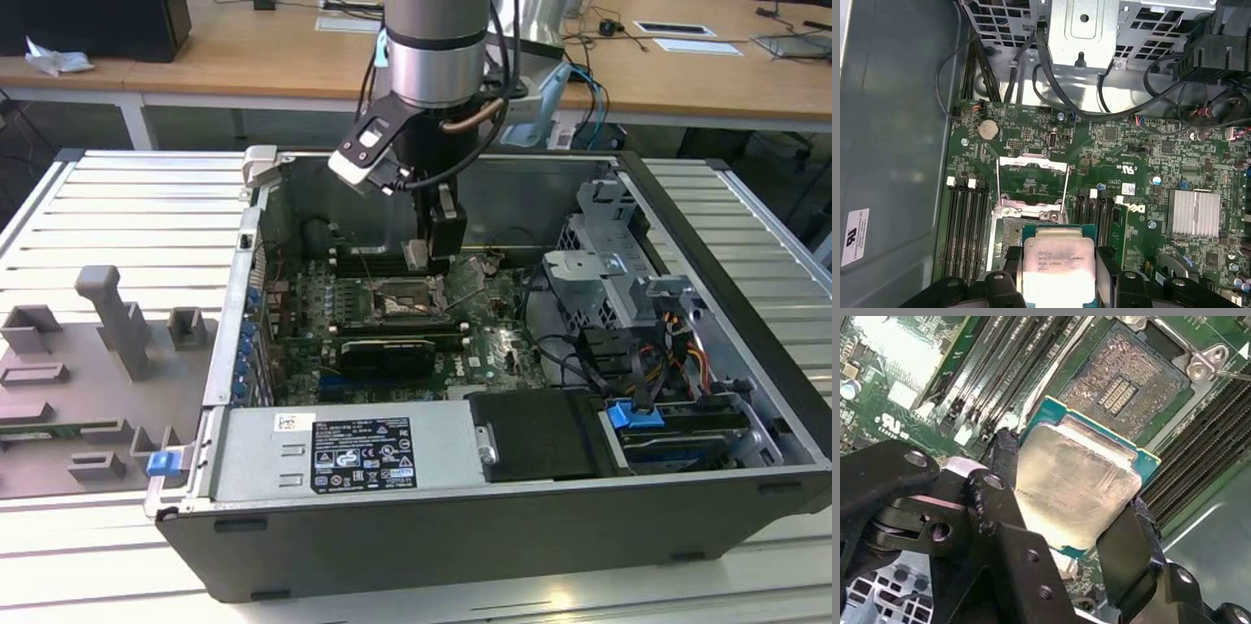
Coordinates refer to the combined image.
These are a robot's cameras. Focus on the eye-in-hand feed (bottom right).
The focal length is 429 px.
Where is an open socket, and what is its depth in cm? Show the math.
Pixel: (1126, 375)
Edges: (1068, 338), (1172, 430)
Apparent size = √((1172 - 1068)² + (430 - 338)²) = 139 px
Real size ≈ 7.6 cm
Distance from the camera = focal length × real size / apparent size = 429 × 7.6 / 139 = 23.5 cm
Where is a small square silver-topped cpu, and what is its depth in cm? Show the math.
Pixel: (1075, 485)
Edges: (1017, 451), (1120, 511)
Apparent size = √((1120 - 1017)² + (511 - 451)²) = 119 px
Real size ≈ 4.2 cm
Distance from the camera = focal length × real size / apparent size = 429 × 4.2 / 119 = 15.1 cm
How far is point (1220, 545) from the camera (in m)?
0.241
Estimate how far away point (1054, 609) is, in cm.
7.6
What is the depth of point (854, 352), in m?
0.219
